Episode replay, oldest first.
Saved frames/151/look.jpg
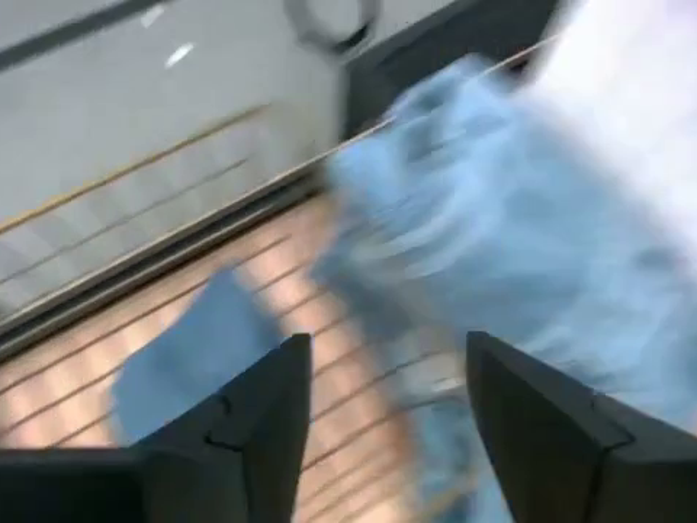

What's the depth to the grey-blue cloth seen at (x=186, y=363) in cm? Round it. Around 29 cm
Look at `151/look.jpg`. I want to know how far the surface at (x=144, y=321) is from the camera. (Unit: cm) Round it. Around 34 cm
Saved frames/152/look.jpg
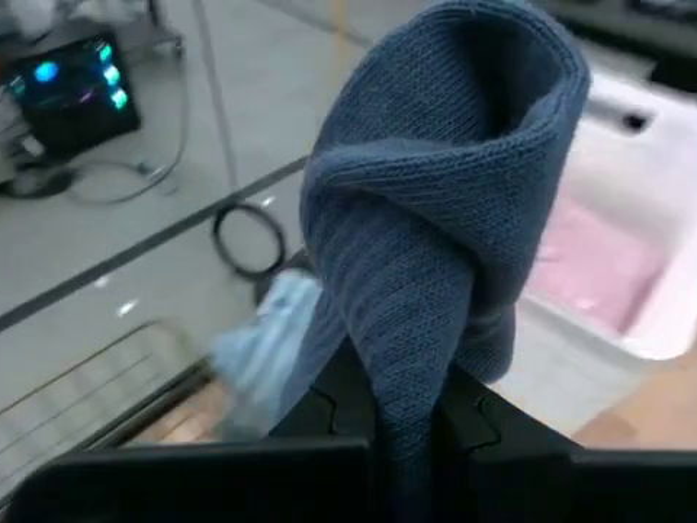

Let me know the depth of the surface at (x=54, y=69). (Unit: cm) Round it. Around 216 cm
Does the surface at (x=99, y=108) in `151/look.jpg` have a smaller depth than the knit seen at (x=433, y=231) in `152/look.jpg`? No
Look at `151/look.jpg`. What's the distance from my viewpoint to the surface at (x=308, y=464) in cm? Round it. Around 32 cm
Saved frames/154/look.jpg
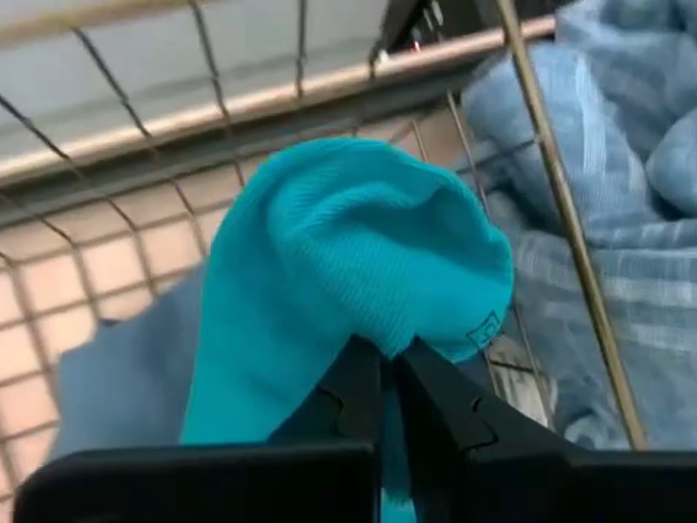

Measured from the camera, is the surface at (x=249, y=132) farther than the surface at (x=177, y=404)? Yes
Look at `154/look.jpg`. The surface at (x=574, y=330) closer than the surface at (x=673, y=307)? No
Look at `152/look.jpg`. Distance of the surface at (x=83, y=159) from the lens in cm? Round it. Around 236 cm
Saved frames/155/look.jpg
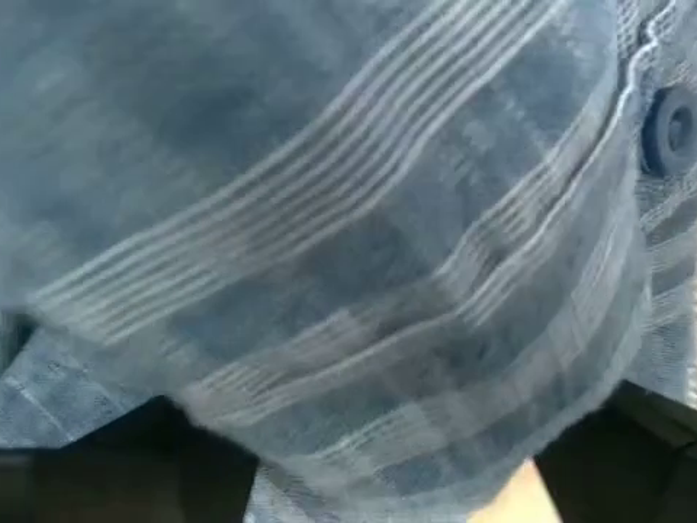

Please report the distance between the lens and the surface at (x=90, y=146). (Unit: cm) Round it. Around 5 cm
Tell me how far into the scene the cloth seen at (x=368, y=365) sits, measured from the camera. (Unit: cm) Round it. Around 6 cm
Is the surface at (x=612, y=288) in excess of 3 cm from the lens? Yes
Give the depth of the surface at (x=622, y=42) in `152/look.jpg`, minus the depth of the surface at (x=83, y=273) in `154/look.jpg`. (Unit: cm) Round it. 66 cm
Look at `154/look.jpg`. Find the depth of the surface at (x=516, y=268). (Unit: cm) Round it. Around 17 cm
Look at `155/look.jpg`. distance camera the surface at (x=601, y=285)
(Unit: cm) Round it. Around 6 cm
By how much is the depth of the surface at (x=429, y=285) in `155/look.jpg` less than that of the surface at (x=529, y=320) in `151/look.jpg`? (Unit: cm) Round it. 19 cm
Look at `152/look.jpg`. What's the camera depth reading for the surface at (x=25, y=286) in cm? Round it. Around 179 cm
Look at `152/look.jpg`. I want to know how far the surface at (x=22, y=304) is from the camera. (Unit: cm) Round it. Around 173 cm
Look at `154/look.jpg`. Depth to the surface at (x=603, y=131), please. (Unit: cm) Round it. Around 16 cm
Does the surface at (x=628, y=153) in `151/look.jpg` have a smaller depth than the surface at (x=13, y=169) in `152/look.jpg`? Yes
